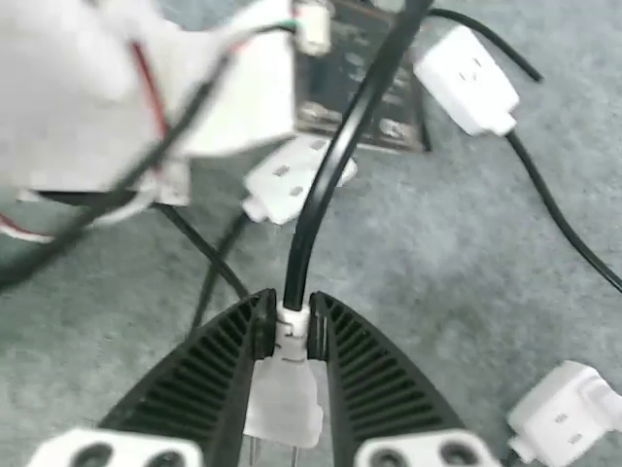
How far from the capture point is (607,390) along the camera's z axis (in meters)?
0.212

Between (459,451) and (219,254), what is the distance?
16.5 cm

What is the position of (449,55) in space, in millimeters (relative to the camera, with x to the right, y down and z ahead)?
(66, -91, 226)

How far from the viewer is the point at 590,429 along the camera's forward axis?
0.715 feet

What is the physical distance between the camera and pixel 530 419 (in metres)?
0.214

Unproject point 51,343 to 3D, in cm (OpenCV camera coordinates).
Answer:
(-12.5, 5.1, 20.5)

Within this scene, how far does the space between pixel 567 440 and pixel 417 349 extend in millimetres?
83

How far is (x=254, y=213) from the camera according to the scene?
0.716 feet

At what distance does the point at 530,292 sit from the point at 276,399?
173 mm

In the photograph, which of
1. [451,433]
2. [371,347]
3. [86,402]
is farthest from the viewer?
[86,402]

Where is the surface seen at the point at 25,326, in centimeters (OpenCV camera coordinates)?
(-13.7, 4.3, 20.4)

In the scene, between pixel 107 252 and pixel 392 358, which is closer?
pixel 392 358

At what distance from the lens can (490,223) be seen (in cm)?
23.9

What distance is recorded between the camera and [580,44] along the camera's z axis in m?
0.259

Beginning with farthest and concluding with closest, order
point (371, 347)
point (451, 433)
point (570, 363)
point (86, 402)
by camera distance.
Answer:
1. point (570, 363)
2. point (86, 402)
3. point (371, 347)
4. point (451, 433)

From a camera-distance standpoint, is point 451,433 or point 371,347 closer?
point 451,433

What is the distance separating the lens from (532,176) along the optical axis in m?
0.244

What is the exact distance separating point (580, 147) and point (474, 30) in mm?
90

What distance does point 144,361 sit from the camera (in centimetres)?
21.0

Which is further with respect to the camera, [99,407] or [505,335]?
[505,335]

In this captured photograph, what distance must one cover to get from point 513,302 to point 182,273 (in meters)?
0.174

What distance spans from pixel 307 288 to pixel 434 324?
7.0 centimetres

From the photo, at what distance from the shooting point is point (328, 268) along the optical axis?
0.226m
